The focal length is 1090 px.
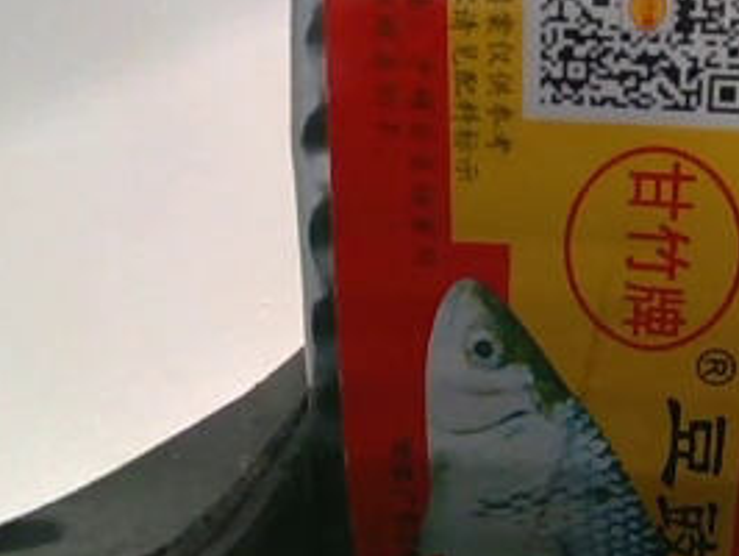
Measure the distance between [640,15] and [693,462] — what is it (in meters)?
0.037

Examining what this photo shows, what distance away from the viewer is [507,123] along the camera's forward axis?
3.12 inches

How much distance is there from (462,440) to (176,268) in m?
0.199

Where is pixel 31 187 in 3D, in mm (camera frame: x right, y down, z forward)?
(-76, -21, 267)

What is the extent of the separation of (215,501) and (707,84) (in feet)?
0.159

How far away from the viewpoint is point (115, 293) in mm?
277

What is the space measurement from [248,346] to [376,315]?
0.672 ft

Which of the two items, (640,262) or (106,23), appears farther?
(106,23)

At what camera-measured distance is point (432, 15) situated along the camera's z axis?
7.8cm

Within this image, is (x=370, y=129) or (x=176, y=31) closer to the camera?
(x=370, y=129)

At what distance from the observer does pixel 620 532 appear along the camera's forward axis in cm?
9.0

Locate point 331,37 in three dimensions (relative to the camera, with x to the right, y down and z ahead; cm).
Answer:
(-0.3, -1.8, 8.1)

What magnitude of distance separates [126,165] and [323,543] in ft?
0.619

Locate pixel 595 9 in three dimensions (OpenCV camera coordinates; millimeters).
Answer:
(16, -19, 75)

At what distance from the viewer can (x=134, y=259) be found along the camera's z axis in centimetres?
27.7

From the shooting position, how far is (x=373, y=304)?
0.287 ft

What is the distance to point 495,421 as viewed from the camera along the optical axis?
3.49 inches

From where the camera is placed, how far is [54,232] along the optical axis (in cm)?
27.0

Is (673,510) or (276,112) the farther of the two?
(276,112)

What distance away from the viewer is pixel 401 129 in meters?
0.082
